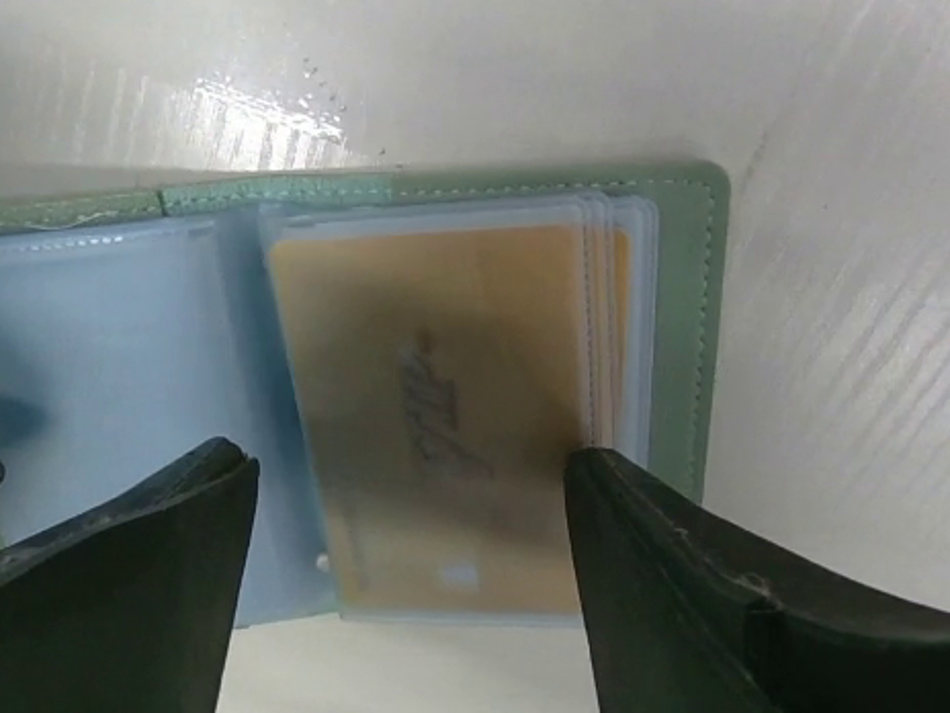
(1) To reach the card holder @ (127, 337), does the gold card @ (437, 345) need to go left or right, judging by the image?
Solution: left
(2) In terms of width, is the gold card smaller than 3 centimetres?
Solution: no
